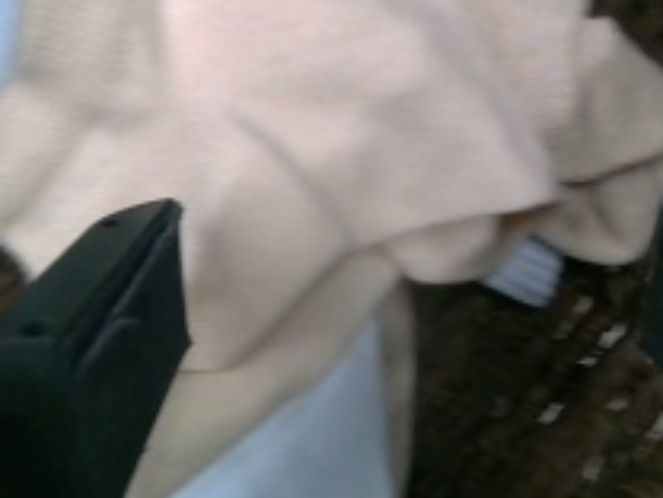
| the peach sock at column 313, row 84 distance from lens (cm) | 13.9 |
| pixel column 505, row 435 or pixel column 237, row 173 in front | pixel column 237, row 173 |
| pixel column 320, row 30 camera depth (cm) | 13.8 |
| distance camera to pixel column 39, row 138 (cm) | 14.0 |
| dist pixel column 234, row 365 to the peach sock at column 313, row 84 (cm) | 5.8 |
